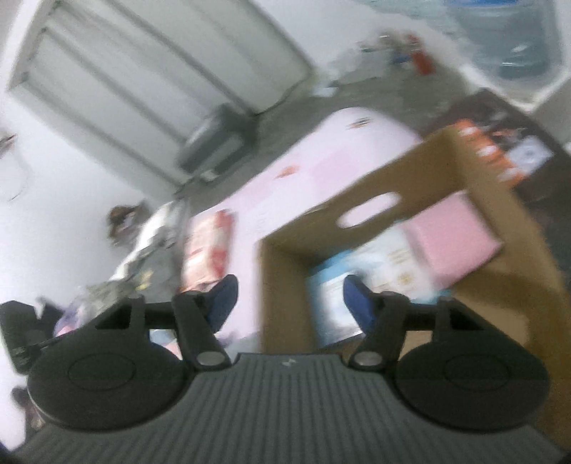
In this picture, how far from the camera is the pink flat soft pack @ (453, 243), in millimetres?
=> 264 mm
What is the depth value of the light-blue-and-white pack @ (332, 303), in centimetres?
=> 34.9 cm
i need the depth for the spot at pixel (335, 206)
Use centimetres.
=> 32.5 cm
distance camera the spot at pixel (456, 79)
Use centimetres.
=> 102.0 cm
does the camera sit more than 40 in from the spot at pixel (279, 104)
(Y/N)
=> Y
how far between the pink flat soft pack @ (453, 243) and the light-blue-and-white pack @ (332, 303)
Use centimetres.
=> 17.9 cm
